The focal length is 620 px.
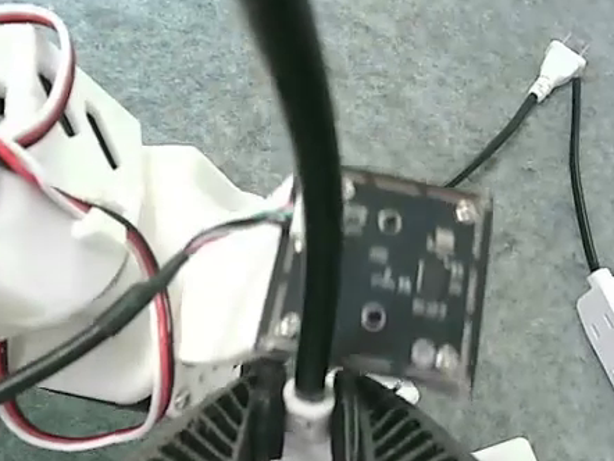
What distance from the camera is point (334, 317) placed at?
0.107 meters

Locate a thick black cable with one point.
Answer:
(314,129)

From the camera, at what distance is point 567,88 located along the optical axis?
349mm

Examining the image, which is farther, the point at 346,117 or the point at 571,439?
the point at 346,117

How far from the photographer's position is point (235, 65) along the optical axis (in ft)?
1.064

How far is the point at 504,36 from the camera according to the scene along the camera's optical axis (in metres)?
0.358

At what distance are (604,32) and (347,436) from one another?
1.140 ft

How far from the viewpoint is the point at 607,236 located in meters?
0.311

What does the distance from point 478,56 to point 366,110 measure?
3.10 inches

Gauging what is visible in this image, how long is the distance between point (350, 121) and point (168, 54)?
0.096m

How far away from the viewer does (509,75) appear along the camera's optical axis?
346 mm

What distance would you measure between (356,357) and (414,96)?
23.1 cm

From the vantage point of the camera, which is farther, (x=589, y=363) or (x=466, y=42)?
(x=466, y=42)

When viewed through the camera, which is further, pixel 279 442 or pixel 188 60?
pixel 188 60

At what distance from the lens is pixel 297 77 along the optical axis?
0.071m

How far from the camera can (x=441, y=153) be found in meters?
0.318

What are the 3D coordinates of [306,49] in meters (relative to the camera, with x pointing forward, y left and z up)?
(0.069, 0.000, 0.020)

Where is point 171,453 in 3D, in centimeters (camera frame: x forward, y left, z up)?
(9.5, 2.0, -3.4)
